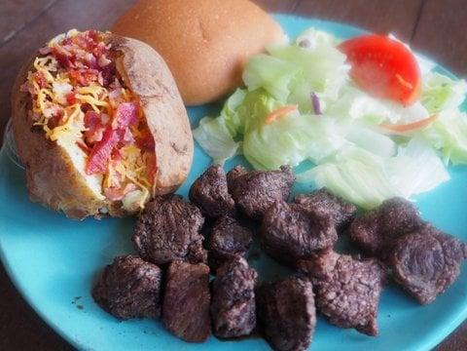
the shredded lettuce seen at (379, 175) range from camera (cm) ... 49.2
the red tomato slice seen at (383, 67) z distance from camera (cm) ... 54.0
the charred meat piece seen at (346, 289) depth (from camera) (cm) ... 42.2
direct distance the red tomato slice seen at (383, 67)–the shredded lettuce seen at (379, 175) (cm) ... 8.2
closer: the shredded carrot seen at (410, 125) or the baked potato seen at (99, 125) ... baked potato
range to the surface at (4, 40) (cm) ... 61.8
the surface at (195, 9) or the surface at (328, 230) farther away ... surface at (195, 9)
